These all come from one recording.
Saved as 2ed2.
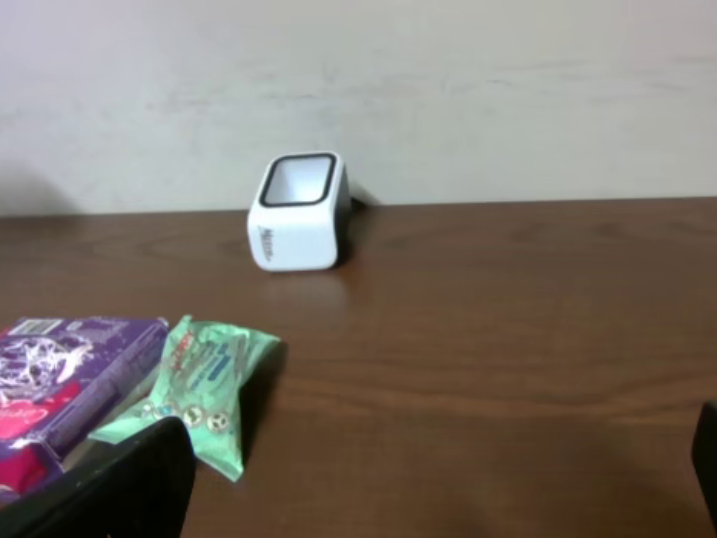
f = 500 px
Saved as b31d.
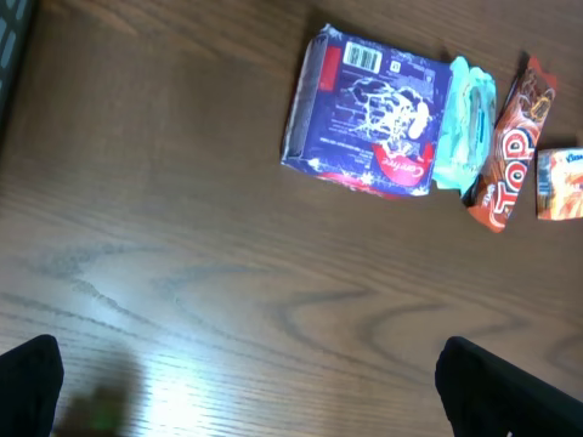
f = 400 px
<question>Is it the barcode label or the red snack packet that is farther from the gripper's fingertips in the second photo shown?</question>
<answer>red snack packet</answer>
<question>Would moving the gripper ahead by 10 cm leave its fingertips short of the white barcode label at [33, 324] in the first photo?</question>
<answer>Yes</answer>
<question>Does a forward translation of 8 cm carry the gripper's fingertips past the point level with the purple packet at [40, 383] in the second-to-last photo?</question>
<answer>No</answer>
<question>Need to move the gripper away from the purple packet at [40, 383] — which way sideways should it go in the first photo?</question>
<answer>right</answer>
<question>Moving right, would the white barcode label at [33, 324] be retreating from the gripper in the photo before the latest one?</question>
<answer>No</answer>
